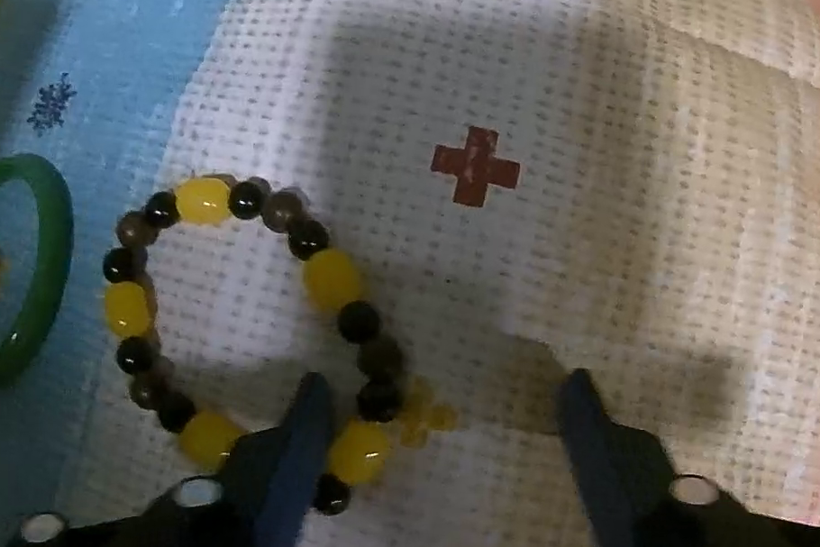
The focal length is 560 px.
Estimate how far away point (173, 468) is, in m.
0.112
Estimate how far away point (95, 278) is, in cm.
12.4
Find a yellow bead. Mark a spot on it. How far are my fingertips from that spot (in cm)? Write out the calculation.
Where the fingertips would meet: pixel (459, 407), depth ≈ 12.9 cm
Yellow bead: pixel (333, 281), depth ≈ 12.2 cm
Forward = object depth − fingertip depth = 12.2 − 12.9 = -0.7 cm
Right of the fingertips ≈ -2.8 cm
Down from the fingertips ≈ -3.1 cm
Total distance = √(forward² + right² + down²) = √((-0.7)² + (-2.8)² + (-3.1)²) = 4.2 cm
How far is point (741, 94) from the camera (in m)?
0.139
